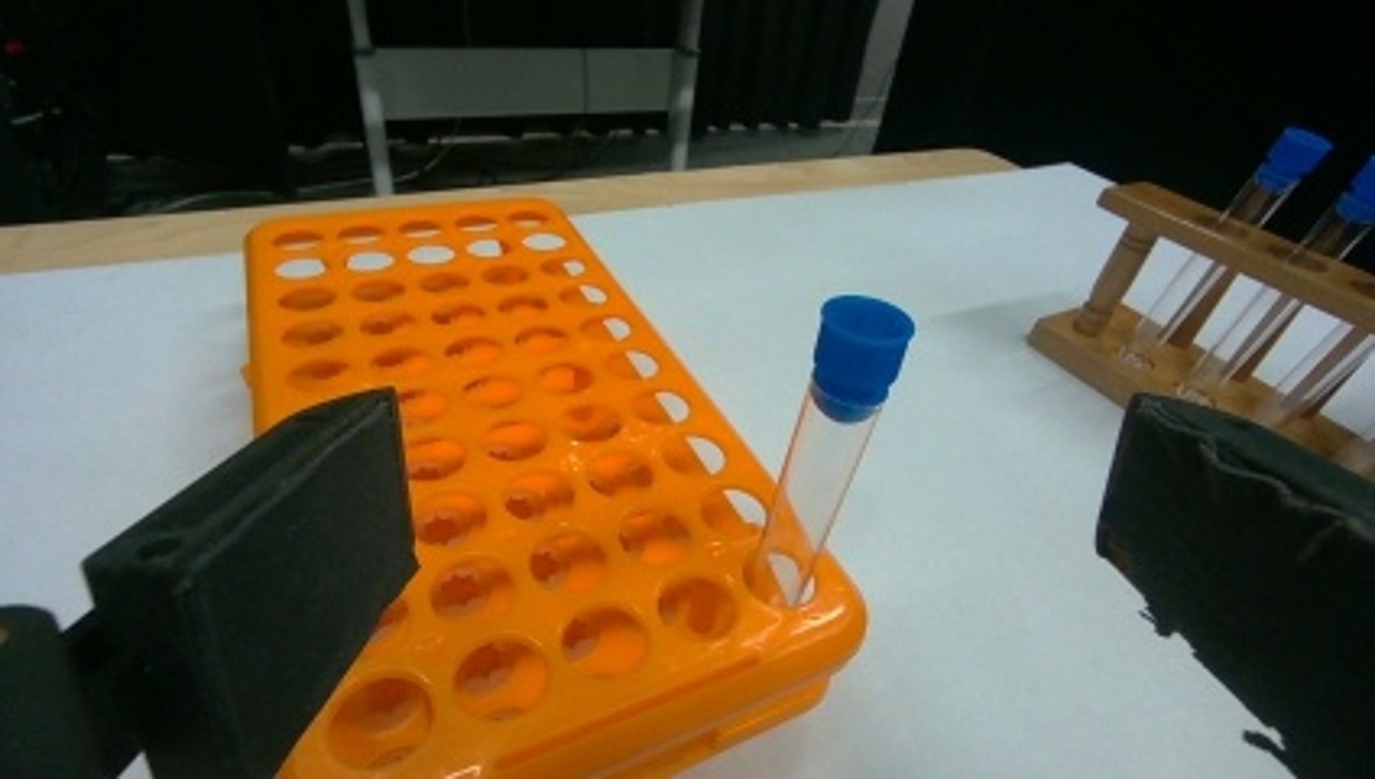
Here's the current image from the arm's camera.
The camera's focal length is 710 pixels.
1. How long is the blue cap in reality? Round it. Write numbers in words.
two centimetres
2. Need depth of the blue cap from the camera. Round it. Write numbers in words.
twelve centimetres
